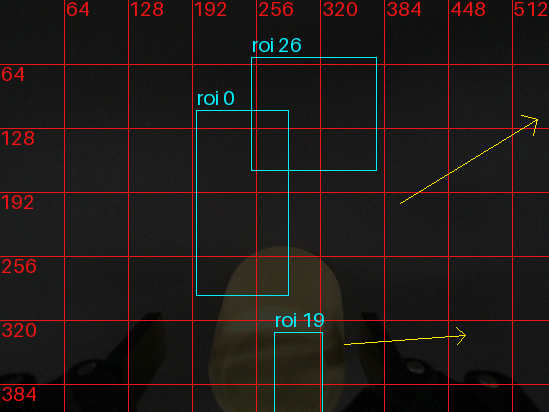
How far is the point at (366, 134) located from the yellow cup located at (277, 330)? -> Best guess: 13.4 cm.
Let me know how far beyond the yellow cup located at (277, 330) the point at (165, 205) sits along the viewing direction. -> 8.2 cm behind.
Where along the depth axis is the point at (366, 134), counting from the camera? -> I'd say 20.9 cm.
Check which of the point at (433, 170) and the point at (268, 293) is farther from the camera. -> Probably the point at (433, 170).
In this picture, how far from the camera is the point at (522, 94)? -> 20.5 cm or so.
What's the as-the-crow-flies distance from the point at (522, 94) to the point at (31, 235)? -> Roughly 33.0 cm in a straight line.
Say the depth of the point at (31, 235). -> 21.9 cm, roughly.
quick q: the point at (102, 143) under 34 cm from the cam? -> yep
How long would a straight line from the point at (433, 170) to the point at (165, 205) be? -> I'd say 17.4 cm.
